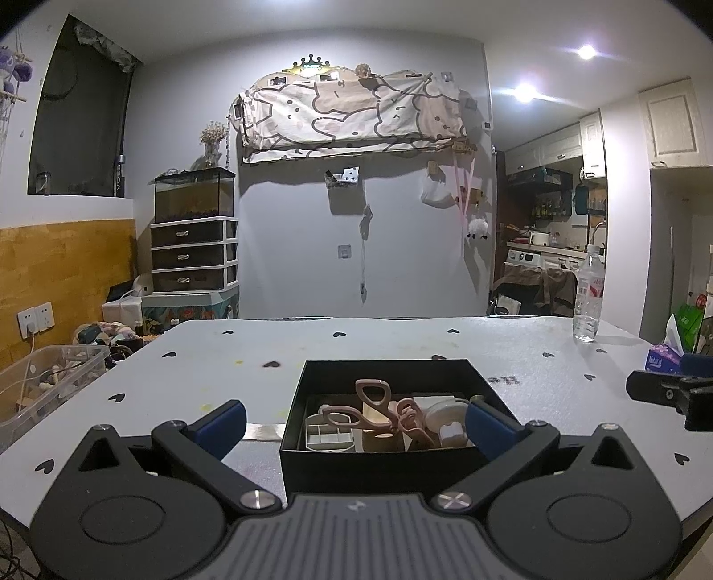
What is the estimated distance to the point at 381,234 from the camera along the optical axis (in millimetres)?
1352

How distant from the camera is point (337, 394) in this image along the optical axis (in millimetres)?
391

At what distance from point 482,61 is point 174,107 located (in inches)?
57.75

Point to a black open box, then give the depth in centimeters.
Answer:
(383,461), 22.2 centimeters

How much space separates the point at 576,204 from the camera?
8.144 feet

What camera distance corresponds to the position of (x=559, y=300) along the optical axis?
4.324 ft

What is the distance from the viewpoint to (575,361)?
1.747 feet

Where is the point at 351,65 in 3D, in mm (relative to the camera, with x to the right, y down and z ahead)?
(-17, -1136, 1126)

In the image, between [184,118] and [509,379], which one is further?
[184,118]

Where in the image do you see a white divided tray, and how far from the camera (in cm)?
(329, 434), 31.0 cm

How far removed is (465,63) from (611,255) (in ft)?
4.857

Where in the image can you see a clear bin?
(49, 379)

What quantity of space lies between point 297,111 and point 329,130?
0.561 ft

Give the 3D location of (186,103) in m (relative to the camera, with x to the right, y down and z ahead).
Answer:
(-0.782, -1.029, 1.137)

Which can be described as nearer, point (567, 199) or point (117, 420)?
point (117, 420)

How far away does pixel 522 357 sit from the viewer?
1.861 ft

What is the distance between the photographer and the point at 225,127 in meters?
1.128

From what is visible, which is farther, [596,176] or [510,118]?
[510,118]

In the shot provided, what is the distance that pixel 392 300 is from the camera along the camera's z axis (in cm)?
142.2

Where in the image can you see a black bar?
(668, 392)

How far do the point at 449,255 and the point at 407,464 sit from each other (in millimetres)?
1272
